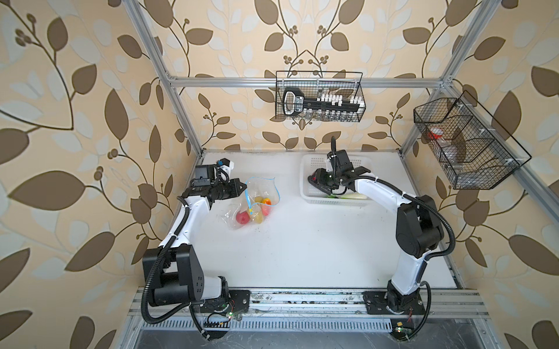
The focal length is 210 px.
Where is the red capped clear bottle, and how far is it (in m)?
(435, 133), 0.821 m
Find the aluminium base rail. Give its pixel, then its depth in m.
(266, 309), 0.739 m
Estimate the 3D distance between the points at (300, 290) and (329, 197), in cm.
38.6
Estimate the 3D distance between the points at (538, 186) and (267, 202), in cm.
84.2
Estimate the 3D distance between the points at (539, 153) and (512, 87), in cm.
22.4
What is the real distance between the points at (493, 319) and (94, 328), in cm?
124.7
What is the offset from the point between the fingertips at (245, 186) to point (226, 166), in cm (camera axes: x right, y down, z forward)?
-5.3, -7.7, -7.8
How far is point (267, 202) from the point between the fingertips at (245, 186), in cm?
13.9
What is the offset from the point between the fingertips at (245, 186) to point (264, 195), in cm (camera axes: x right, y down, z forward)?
6.0, 5.0, 13.3
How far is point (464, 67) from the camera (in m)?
0.855
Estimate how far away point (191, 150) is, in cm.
120.5
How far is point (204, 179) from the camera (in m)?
0.665
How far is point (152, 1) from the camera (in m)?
0.737
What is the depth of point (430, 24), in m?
0.779
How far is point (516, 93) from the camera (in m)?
0.651
